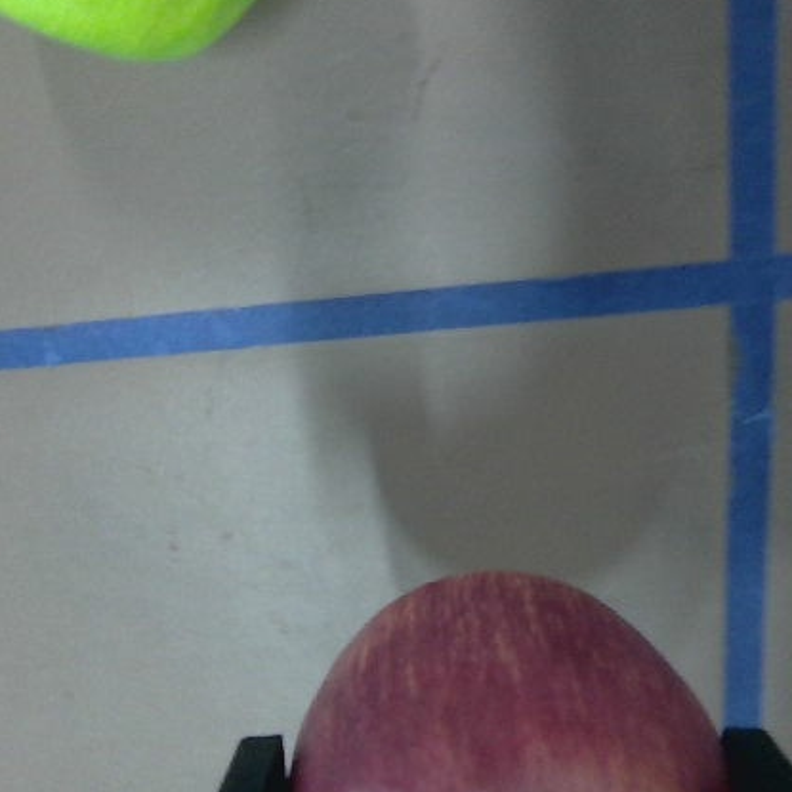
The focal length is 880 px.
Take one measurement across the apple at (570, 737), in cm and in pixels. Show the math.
Physical span ≈ 6.6 cm
Edge pixels: (298, 737), (718, 737)
Apparent span = 718 - 298 = 420 px
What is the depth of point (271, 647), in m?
0.23
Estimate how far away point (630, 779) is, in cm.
12.0
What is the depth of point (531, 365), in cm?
20.0
